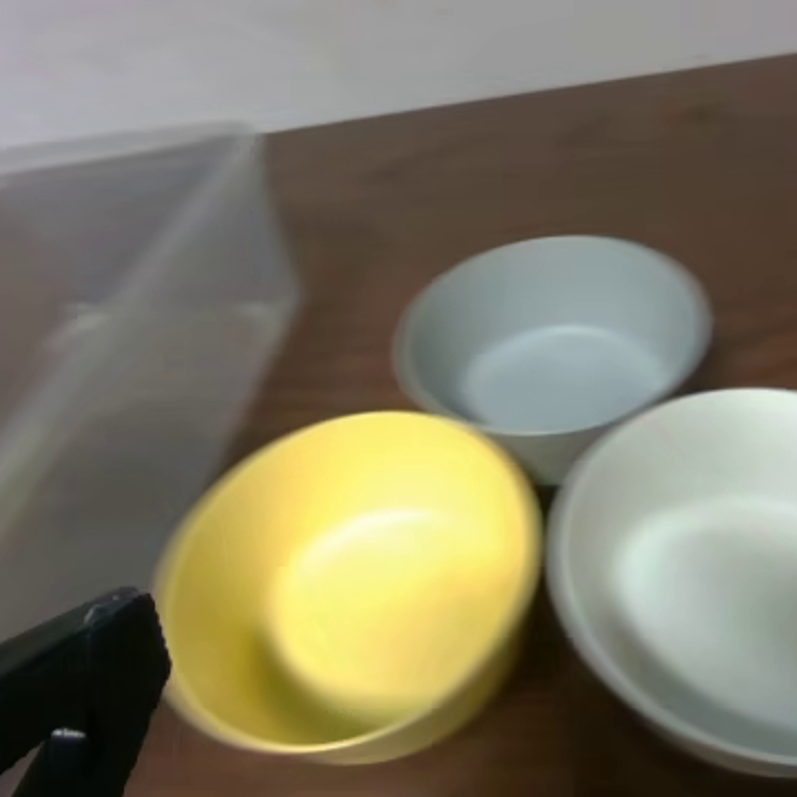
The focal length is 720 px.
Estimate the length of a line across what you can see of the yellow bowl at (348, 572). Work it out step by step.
Physical span ≈ 12.0 cm
Edge pixels: (156, 587), (534, 587)
Apparent span = 534 - 156 = 378 px
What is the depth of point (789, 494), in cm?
24.7
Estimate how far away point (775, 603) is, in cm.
23.2
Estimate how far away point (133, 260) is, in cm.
40.7
